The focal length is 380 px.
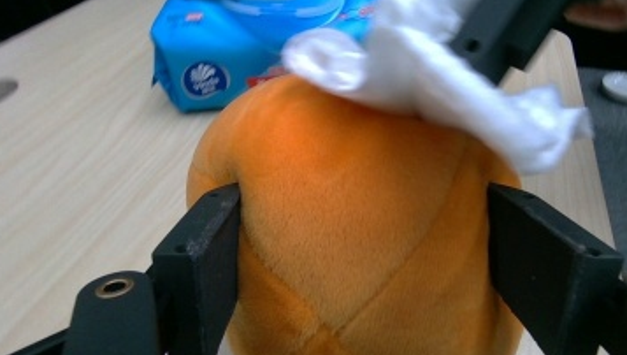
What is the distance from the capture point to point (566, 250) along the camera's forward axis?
6.5 cm

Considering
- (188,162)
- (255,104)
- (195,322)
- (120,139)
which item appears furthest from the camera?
(120,139)

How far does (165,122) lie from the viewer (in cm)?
31.6

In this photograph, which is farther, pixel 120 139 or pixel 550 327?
pixel 120 139

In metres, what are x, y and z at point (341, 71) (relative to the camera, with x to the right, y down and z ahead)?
(0.006, -0.024, 0.085)

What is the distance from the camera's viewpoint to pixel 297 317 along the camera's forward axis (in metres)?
0.080

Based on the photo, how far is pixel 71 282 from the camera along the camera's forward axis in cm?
21.6

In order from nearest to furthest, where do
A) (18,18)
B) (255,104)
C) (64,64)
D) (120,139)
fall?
(255,104)
(120,139)
(64,64)
(18,18)

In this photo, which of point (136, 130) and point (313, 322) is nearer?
point (313, 322)

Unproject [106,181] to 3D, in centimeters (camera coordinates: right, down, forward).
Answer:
(-14.4, 0.3, 27.2)

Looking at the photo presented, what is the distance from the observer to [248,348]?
0.087 m

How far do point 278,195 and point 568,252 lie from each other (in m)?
0.056

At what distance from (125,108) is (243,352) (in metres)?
0.304

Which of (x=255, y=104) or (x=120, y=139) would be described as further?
(x=120, y=139)

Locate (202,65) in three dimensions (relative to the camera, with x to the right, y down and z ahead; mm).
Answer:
(-82, -83, 289)

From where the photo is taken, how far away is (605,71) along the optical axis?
4.643ft

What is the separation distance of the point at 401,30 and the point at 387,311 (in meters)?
0.057

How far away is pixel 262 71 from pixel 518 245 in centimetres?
24.9

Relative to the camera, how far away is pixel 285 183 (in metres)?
0.084

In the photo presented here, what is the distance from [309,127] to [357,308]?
1.80 inches

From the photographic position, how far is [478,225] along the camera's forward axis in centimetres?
8.6

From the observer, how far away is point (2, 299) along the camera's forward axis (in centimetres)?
21.2

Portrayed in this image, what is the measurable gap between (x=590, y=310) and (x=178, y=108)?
0.306m
